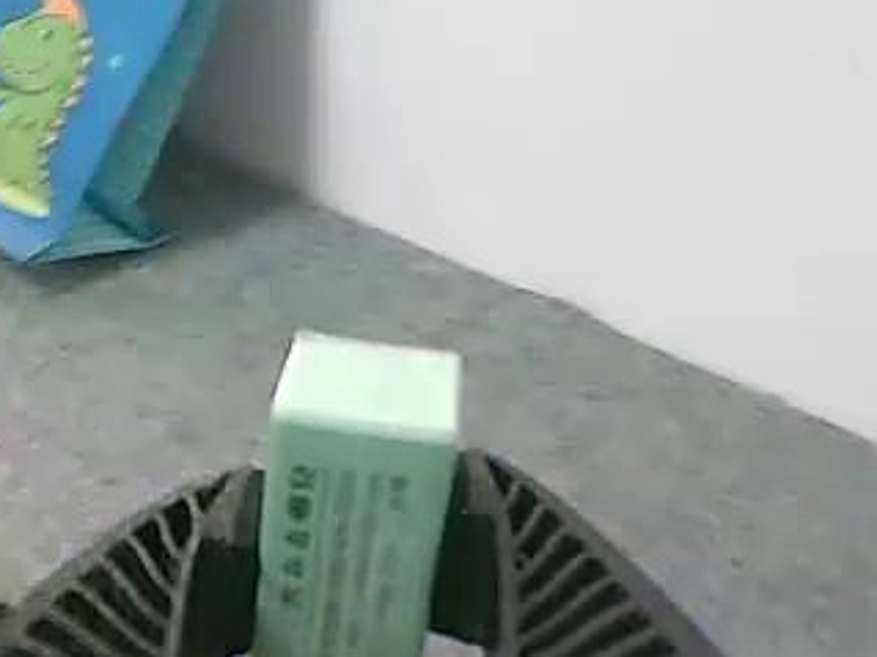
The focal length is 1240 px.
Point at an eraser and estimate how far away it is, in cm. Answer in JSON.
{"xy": [361, 449], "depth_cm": 11.3}
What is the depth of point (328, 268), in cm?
70.7
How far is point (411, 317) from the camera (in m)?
0.665
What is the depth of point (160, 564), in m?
0.106
